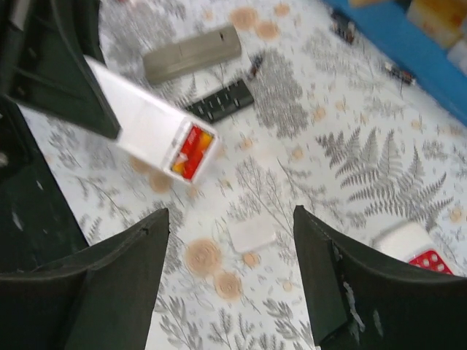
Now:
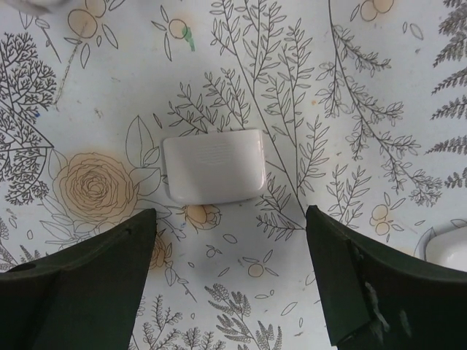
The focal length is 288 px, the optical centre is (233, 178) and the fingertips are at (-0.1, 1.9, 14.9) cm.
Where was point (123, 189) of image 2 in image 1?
[213, 254]
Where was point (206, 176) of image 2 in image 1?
[249, 238]
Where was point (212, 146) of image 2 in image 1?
[248, 224]
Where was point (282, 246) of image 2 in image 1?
[295, 268]
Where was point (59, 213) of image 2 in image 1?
[186, 274]
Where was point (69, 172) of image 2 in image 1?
[190, 252]
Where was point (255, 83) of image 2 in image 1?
[259, 195]
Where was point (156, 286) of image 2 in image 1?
[237, 307]
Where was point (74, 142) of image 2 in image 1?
[191, 238]
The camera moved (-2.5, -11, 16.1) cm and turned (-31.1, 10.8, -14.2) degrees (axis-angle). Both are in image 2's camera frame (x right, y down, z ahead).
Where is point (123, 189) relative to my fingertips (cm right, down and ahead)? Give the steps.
In image 1: (213, 254)
Lens distortion: small
With the camera's turn undone = (213, 254) rotated by (31.1, -10.8, 14.2) degrees = (157, 80)
Shift in y = 80 − 189 = -109 px
Pixels from centre = 80 − 178 = -98 px
Depth = (focal length × move down − pixels from centre × move ahead) / shift = (288 × (-11) − (-98) × 16.1) / (-109) = (-3168 − (-1577.8)) / (-109) = -1590.2 / (-109) = 14.6 cm
Right of the camera = (x − centre x) × depth / focal length = (123 − 233) × 14.6 / 288 = -5.6 cm
Down from the camera = (y − centre y) × depth / focal length = (189 − 178) × 14.6 / 288 = 0.6 cm
Offset = (right, down, depth) − fingertips = (-5.6, 0.6, 14.6) − (-0.1, 1.9, 14.9) = (-5.5, -1.3, -0.3) cm
Would the fingertips close on that exact spot? no
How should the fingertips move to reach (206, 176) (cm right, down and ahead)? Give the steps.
In image 1: (249, 238)
Lens distortion: small
With the camera's turn undone = (249, 238) rotated by (31.1, -10.8, 14.2) degrees = (198, 73)
Shift in y = 73 − 176 = -103 px
Pixels from centre = 73 − 178 = -105 px
Depth = (focal length × move down − pixels from centre × move ahead) / shift = (288 × (-11) − (-105) × 16.1) / (-103) = (-3168 − (-1690.5)) / (-103) = -1477.5 / (-103) = 14.3 cm
Right of the camera = (x − centre x) × depth / focal length = (206 − 233) × 14.3 / 288 = -1.3 cm
Down from the camera = (y − centre y) × depth / focal length = (176 − 178) × 14.3 / 288 = -0.1 cm
Offset = (right, down, depth) − fingertips = (-1.3, -0.1, 14.3) − (-0.1, 1.9, 14.9) = (-1.2, -2.0, -0.6) cm
Would the fingertips close on that exact spot? maybe
